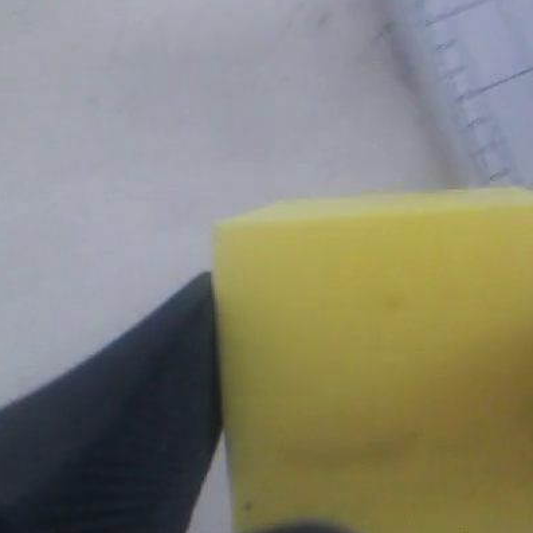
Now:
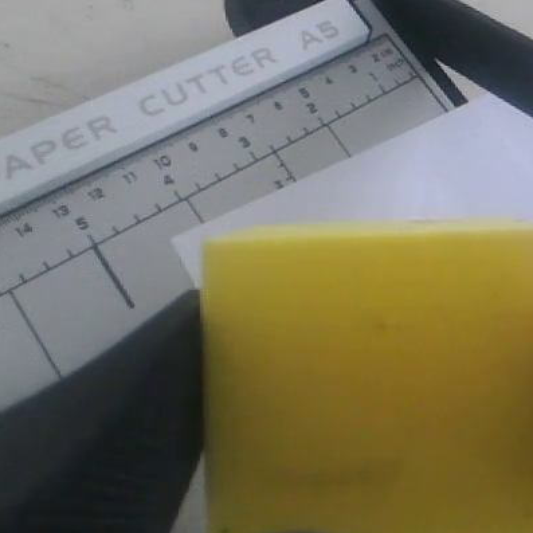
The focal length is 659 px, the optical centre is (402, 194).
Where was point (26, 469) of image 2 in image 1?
on the gripper
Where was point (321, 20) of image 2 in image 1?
out of view
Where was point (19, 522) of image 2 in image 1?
on the gripper
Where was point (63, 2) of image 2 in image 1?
out of view
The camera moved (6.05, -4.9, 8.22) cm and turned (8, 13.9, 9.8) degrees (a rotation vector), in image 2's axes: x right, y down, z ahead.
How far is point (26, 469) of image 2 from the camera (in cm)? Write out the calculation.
Same point in image 1: it moves with the camera, so can't triangulate
Estimated depth ≈ 6.2 cm
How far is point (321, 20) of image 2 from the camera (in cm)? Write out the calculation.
Same point in image 1: out of view, so can't triangulate
Estimated depth ≈ 22.6 cm
